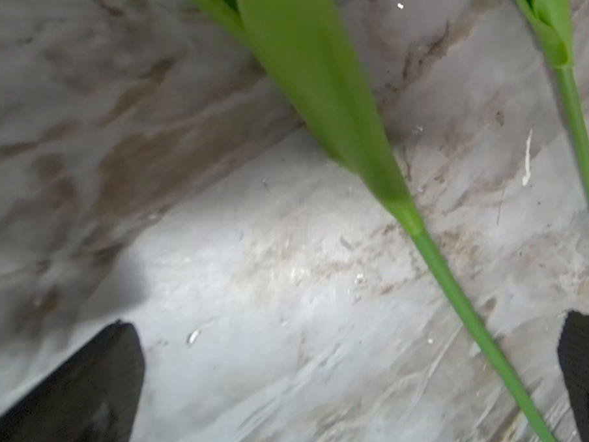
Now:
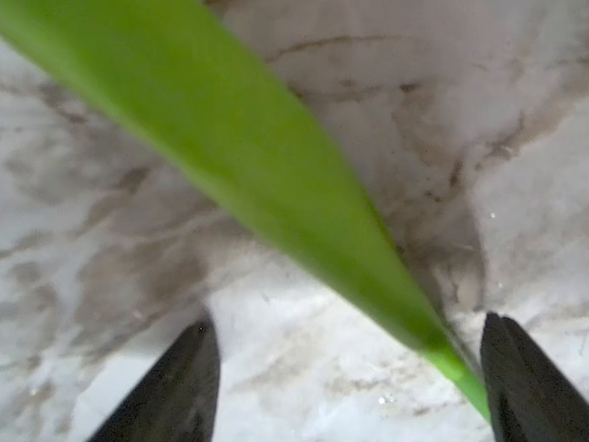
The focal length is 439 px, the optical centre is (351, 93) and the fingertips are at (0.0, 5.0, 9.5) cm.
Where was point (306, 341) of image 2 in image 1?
[296, 224]
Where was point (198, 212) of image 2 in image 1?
[213, 100]
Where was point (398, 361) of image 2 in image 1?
[368, 240]
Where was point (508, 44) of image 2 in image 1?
out of view
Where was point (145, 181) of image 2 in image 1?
[170, 71]
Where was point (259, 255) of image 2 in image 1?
[262, 141]
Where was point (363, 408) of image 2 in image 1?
[341, 291]
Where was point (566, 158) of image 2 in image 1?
[477, 57]
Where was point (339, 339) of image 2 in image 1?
[322, 221]
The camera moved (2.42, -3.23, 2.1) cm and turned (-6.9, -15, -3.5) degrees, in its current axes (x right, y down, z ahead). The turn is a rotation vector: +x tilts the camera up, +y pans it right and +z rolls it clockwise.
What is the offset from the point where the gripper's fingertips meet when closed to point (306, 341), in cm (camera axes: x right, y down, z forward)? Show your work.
Same point in image 1: (296, 224)
Lens distortion: small
With the camera's turn undone = (296, 224) rotated by (6.9, 15, 3.5) degrees = (405, 168)
Shift in y = 168 - 341 = -173 px
Pixels from centre = 168 - 93 = 75 px
Depth = (focal length · move down - pixels from centre · move ahead) / shift = (439 · (-3.23) - 75 · 2.1) / (-173) = (-1417.97 - 157.5) / (-173) = -1575.47 / (-173) = 9.1 cm
Right of the camera ≈ -0.9 cm
Down from the camera ≈ 4.8 cm
Offset = (right, down, depth) - fingertips = (-0.9, 4.8, 9.1) - (0.0, 5.0, 9.5) = (-0.9, -0.2, -0.4) cm
Would closing now pinch that exact spot? yes
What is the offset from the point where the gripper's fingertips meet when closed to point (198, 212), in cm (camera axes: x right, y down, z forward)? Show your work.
Same point in image 1: (213, 100)
Lens distortion: small
With the camera's turn undone = (213, 100) rotated by (6.9, 15, 3.5) degrees = (333, 43)
Shift in y = 43 - 212 = -169 px
Pixels from centre = 43 - 93 = -50 px
Depth = (focal length · move down - pixels from centre · move ahead) / shift = (439 · (-3.23) - (-50) · 2.1) / (-169) = (-1417.97 - (-105)) / (-169) = -1312.97 / (-169) = 7.8 cm
Right of the camera = (x - centre x) · depth / focal length = (198 - 351) · 7.8 / 439 = -2.7 cm
Down from the camera = (y - centre y) · depth / focal length = (212 - 93) · 7.8 / 439 = 2.1 cm
Offset = (right, down, depth) - fingertips = (-2.7, 2.1, 7.8) - (0.0, 5.0, 9.5) = (-2.7, -2.9, -1.7) cm
Would closing now pinch that exact spot? no
